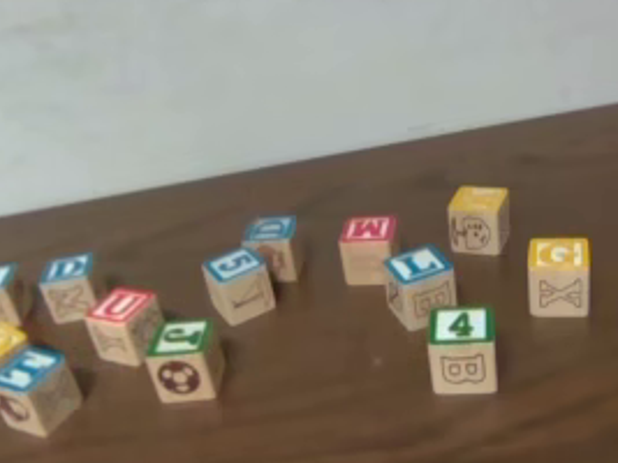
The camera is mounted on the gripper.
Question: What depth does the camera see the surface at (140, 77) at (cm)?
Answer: Looks like 58.8 cm.

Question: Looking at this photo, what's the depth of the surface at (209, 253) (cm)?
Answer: Roughly 51.5 cm from the viewpoint.

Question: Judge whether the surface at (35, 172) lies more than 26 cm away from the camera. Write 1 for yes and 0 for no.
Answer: 1

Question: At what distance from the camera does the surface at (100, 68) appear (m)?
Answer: 0.583 m, roughly.

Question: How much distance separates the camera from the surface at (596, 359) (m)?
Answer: The depth is 0.353 m.

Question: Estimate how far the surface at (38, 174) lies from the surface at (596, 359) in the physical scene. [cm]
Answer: The distance is about 46.0 cm.

